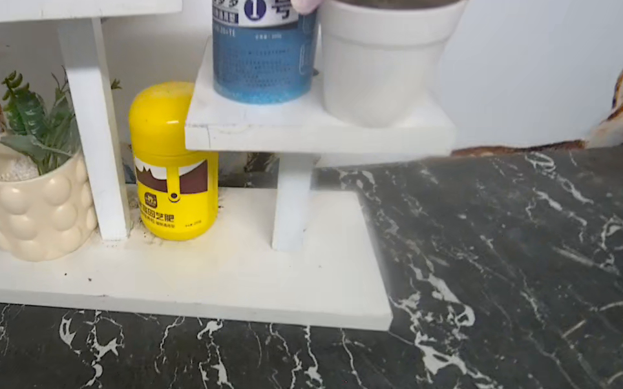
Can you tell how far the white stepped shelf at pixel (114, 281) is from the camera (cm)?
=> Roughly 32.4 cm.
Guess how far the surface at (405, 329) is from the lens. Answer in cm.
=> Roughly 36.1 cm.
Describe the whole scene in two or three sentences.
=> A white tiered stand sits on a black surface with white marble-like veins. On its lower level are a bumpy cream pot with a green plant and a yellow container, while a blue container and a white pot stand on a raised level. A pale wall is visible behind.
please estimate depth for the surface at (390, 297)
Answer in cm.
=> Roughly 38.3 cm.
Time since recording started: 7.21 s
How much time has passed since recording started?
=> 7.21 s
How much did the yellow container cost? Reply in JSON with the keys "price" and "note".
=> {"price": null, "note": "The price can't be told from the photo."}
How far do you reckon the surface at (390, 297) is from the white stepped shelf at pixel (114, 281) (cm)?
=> Roughly 22.6 cm.
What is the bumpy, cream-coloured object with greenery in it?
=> A plant pot
